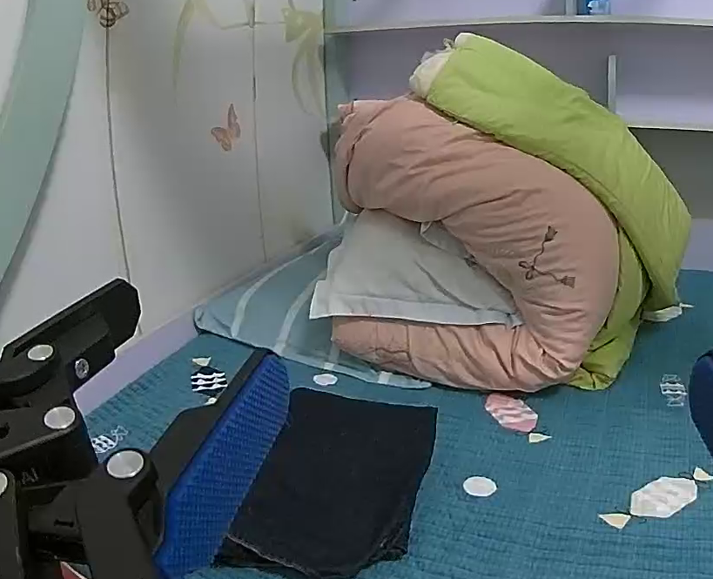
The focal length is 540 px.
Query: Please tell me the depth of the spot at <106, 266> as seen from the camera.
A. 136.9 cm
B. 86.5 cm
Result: B
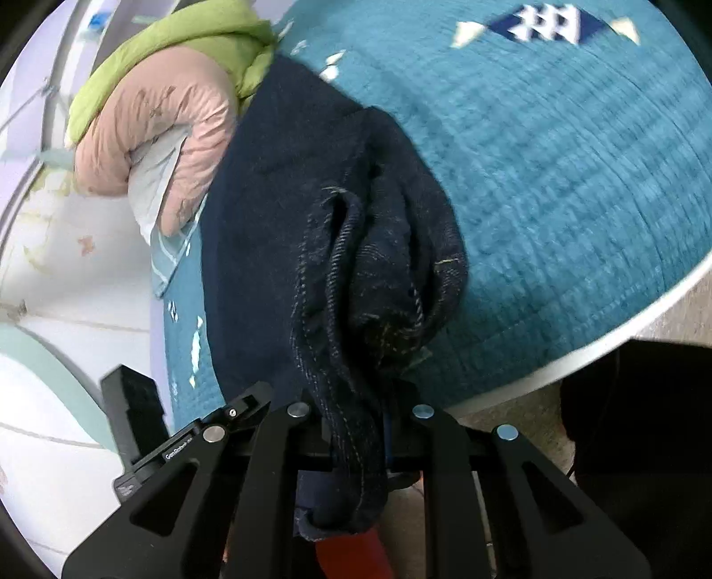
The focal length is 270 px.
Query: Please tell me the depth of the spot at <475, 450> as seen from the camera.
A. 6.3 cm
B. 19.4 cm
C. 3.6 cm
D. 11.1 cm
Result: A
